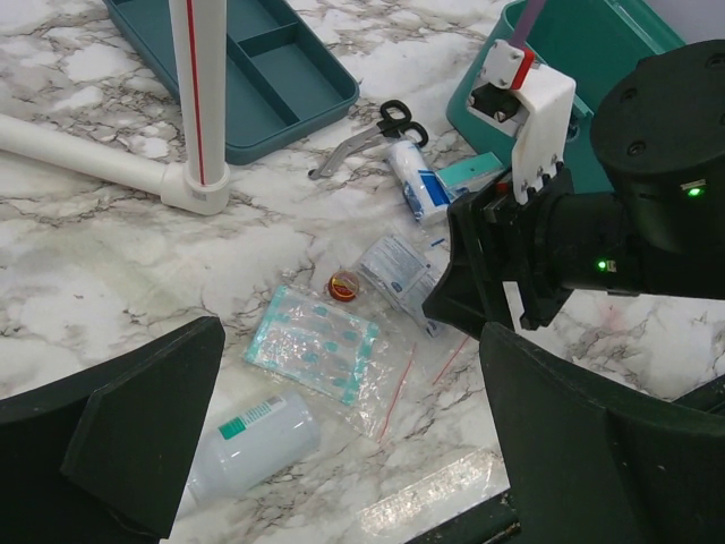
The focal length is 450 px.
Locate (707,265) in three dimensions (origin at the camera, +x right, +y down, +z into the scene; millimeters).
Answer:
(153, -5, 196)

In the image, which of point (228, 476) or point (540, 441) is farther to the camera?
point (228, 476)

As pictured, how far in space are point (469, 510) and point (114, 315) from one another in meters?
0.305

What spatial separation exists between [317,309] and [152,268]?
0.131 m

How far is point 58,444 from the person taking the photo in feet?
0.235

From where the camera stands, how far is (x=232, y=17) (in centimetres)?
45.2

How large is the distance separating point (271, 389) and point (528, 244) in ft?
0.682

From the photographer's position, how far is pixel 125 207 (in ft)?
1.141

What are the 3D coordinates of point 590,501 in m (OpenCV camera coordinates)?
(0.038, 0.038, 0.075)

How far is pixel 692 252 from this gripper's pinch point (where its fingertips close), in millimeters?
148

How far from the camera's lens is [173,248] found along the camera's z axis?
1.140 ft

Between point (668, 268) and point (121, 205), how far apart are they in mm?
368

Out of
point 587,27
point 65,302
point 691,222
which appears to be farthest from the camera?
point 587,27

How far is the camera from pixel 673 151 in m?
0.148

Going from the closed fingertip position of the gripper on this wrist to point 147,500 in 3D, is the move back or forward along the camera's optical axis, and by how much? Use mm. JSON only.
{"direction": "back", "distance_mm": 48}

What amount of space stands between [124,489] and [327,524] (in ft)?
0.834

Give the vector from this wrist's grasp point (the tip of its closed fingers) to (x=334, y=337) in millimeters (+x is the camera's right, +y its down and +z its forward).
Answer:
(-18, 29, 206)

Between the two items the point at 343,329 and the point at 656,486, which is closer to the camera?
the point at 656,486

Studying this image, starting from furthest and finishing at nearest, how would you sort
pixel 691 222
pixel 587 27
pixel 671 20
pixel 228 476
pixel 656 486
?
pixel 671 20 → pixel 587 27 → pixel 228 476 → pixel 691 222 → pixel 656 486

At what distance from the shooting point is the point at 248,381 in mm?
328

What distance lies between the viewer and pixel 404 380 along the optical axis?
0.365 m

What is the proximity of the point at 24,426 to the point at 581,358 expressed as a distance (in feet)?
1.477

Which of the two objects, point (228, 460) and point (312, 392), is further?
point (312, 392)

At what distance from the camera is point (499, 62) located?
0.222 m

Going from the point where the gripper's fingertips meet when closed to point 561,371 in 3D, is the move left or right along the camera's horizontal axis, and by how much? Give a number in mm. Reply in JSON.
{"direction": "right", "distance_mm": 49}

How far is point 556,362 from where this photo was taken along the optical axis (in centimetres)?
10.4

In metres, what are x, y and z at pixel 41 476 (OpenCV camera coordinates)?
(-0.050, 0.031, 0.068)
